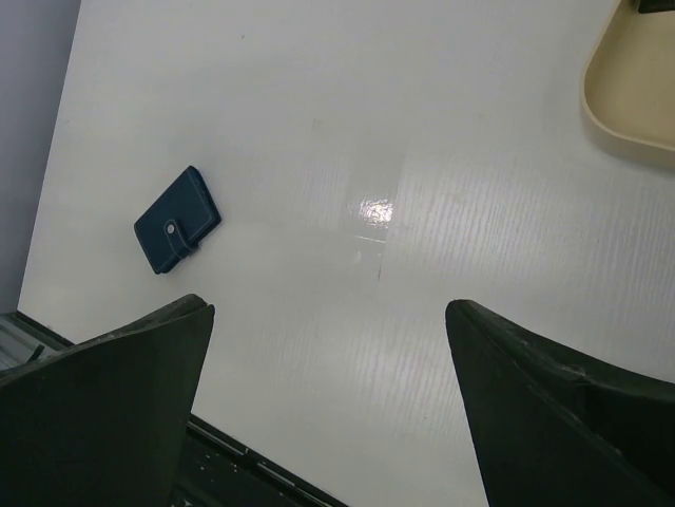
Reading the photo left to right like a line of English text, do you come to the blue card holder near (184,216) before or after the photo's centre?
before
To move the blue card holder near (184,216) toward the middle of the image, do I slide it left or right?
right
